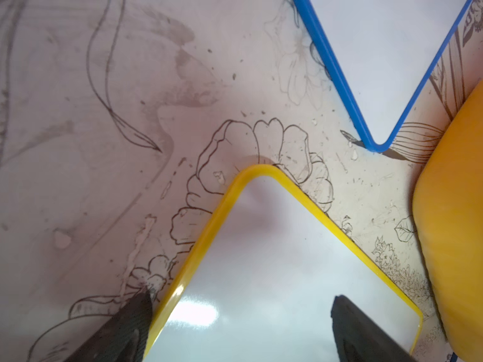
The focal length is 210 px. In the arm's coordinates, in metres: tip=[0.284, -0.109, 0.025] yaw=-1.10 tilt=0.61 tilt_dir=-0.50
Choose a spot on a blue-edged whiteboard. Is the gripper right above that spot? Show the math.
Blue-edged whiteboard: at (381, 42)
Spot straight below the gripper: (225, 286)
Gap right in the image ≈ 0.117 m
Gap up in the image ≈ 0.132 m
Image right, in the arm's axes = (cos(yaw), sin(yaw)) = (cos(-1.10), sin(-1.10)) = (0.454, -0.891)
Image up, in the arm's axes = (-sin(yaw), cos(yaw)) = (0.891, 0.454)
Move = gap right × image right + gap up × image up = 0.117 × (0.454, -0.891) + 0.132 × (0.891, 0.454) = (0.171, -0.044) m
Target = tip + move = (0.284, -0.109) + (0.171, -0.044) = (0.455, -0.153) m
Length of the move = √(0.171² + (-0.044)²) = 0.177 m
Lined up (within 0.02 m)? 0.177 ≥ 0.02, so no
